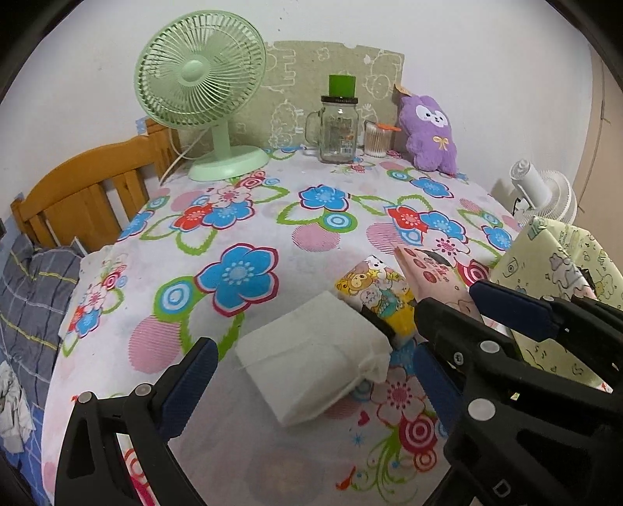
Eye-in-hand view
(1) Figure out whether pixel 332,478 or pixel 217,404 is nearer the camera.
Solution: In the depth comparison of pixel 217,404 and pixel 332,478, the closer one is pixel 332,478.
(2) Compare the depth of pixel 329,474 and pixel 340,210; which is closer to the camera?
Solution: Between pixel 329,474 and pixel 340,210, the lens is nearest to pixel 329,474.
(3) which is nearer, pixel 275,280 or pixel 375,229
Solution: Of pixel 275,280 and pixel 375,229, the one in front from the camera's view is pixel 275,280.
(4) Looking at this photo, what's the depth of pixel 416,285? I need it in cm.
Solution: The distance from the camera to pixel 416,285 is 11.7 cm.
